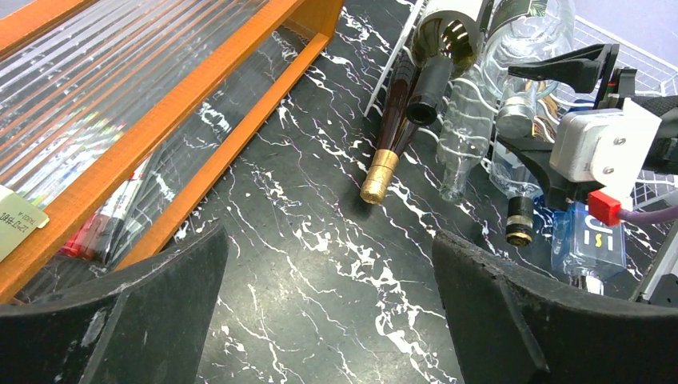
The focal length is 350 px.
Gripper shoves the brown wine bottle @ x=396, y=132 sideways, camera view: which way does it go, left or right?
(a) right
(b) left
-> a
Suppose the image were accidentally flipped left-to-right. On which side of centre would the white label @ x=21, y=218 then be, right or left?
(a) left
(b) right
-> b
Facing the lens head-on, would the white label @ x=21, y=218 be off to your right or left?
(a) right
(b) left
-> a
Would the brown wine bottle @ x=396, y=132 lead if the white label @ x=21, y=218 and the brown wine bottle @ x=396, y=132 got reeled in toward the camera together?
(a) yes
(b) no
-> b
In a depth map from this camera where larger values mean farther, would the brown wine bottle @ x=396, y=132 have a smaller value than the white label @ x=21, y=218?
(a) yes
(b) no
-> b
